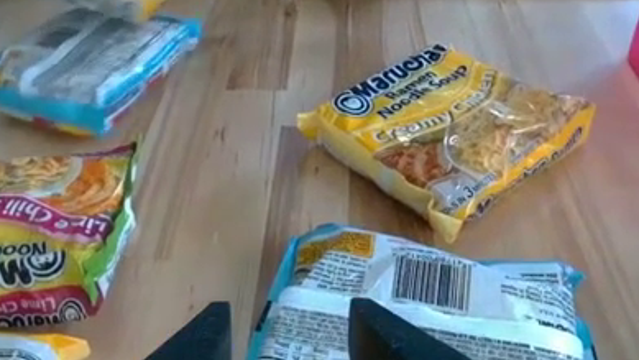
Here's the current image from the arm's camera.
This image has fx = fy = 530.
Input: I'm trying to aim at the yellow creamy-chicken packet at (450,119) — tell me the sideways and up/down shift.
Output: Right: 0.101 m and up: 0.010 m.
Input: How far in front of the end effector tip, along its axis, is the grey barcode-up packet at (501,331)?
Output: About 0.080 m.
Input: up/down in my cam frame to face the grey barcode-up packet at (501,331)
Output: Down.
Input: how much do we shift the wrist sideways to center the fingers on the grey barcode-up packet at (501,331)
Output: Right: 0.087 m.
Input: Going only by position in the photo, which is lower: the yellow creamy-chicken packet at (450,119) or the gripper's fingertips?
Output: The gripper's fingertips.
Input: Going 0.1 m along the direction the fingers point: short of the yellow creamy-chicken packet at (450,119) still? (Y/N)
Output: Y.
